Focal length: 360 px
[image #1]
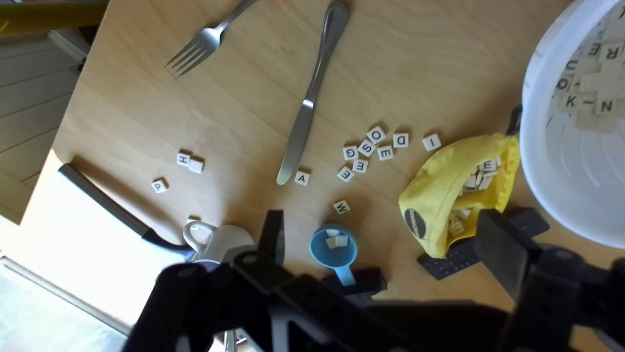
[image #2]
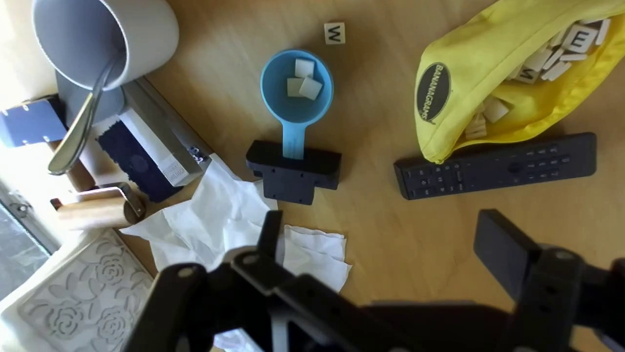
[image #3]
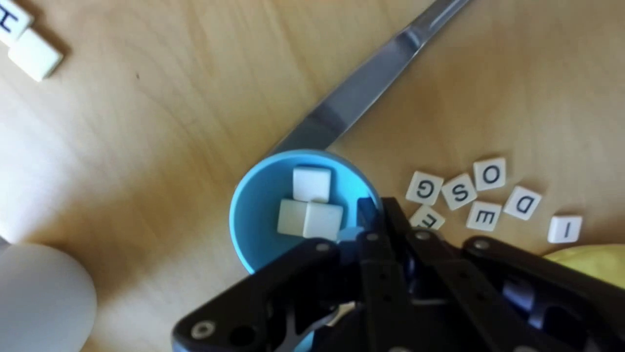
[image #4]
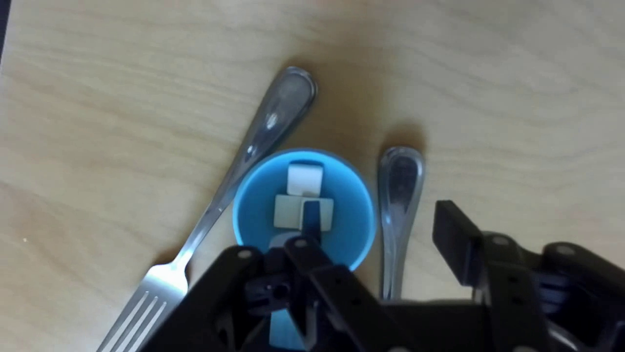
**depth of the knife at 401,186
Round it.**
20cm

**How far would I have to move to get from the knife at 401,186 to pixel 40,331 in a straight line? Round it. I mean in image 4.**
25cm

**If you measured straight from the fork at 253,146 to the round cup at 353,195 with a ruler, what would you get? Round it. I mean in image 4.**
6cm

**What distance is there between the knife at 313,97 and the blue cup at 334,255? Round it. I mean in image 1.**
24cm

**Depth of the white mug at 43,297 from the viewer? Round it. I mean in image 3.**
19cm

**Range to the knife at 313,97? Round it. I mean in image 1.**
45cm

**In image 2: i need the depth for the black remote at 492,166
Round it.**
35cm

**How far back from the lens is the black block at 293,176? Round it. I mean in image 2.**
37cm

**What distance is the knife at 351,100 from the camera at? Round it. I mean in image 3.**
20cm

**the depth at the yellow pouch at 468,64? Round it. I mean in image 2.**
29cm

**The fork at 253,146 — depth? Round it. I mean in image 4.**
20cm

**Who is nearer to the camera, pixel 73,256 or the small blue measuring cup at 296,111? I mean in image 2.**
The small blue measuring cup at 296,111

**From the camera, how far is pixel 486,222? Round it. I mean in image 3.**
23cm

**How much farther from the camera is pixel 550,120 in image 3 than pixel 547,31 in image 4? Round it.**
4cm

